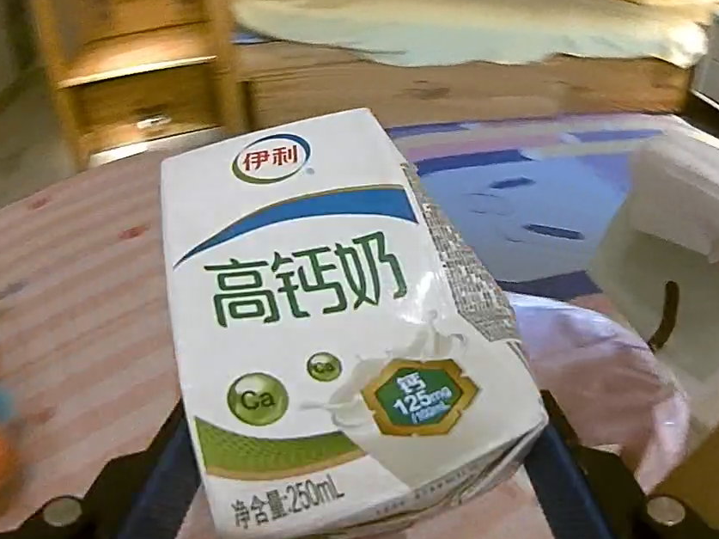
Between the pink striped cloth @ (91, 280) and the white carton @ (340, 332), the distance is 283 mm.
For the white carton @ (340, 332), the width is 69 mm.
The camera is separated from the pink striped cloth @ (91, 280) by 322 mm.
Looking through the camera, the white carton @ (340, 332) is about 102 mm away.
